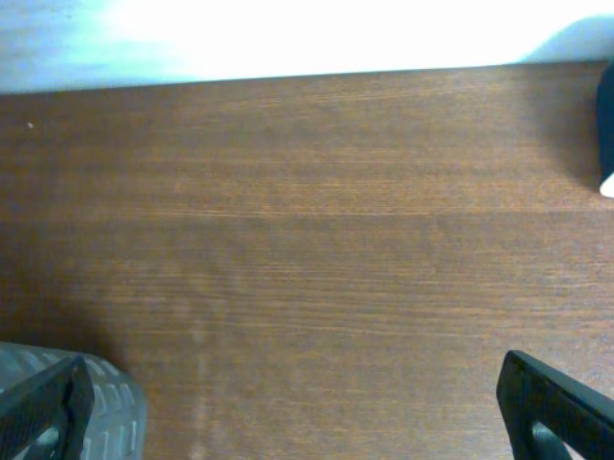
Query: how far apart pixel 269,312 and pixel 90,284
Report lengths in cm. Number only.
Result: 17.3
Query: Let me check the distance from pixel 215,352 to pixel 481,289. Report lengths in cm. Number only.
Result: 23.1
Query: depth of pixel 215,352
Report lengths in cm. Number only.
Result: 35.4
Query: Determine the distance from pixel 9,322 to pixel 31,156. Report lengths in cm. Number only.
Result: 17.2
Query: distance from camera to pixel 269,312? Report lengths in cm. Number only.
Result: 36.0
Query: Find the distance between pixel 316,247 and the camera. Report lengths in cm. Number only.
Result: 37.2
